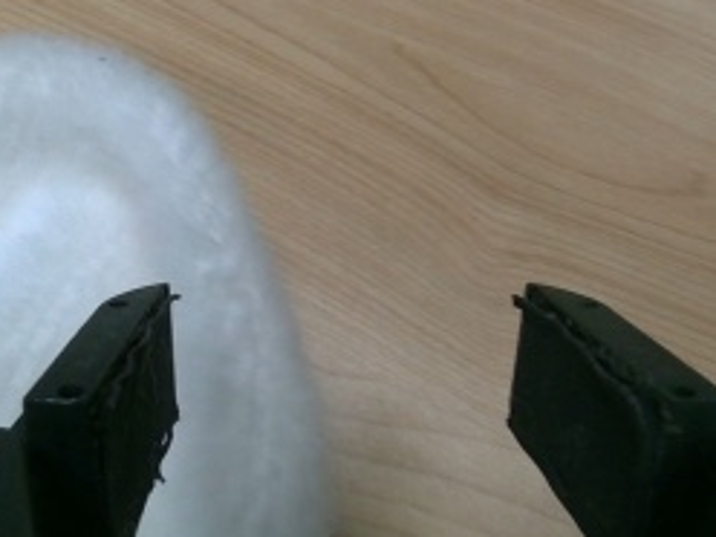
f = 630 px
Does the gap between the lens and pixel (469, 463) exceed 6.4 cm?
Yep.
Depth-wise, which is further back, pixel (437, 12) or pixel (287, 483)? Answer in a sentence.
Of pixel (437, 12) and pixel (287, 483), the more distant from the viewpoint is pixel (437, 12).
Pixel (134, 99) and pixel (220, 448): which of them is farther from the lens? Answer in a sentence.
In terms of distance to the camera, between pixel (134, 99) and pixel (220, 448) the larger belongs to pixel (134, 99).
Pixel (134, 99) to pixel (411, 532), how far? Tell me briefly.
distance from pixel (134, 99) to pixel (411, 532) is roughly 13.9 cm
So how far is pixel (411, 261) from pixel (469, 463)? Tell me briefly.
The Euclidean distance from pixel (411, 261) to pixel (469, 463) measures 5.4 cm.
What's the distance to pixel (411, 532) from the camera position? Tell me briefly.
The camera sees pixel (411, 532) at a depth of 15.2 cm.
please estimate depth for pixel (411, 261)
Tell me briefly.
The distance from the camera to pixel (411, 261) is 17.3 cm.
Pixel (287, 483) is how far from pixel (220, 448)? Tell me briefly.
The distance of pixel (220, 448) from pixel (287, 483) is about 1.8 cm.
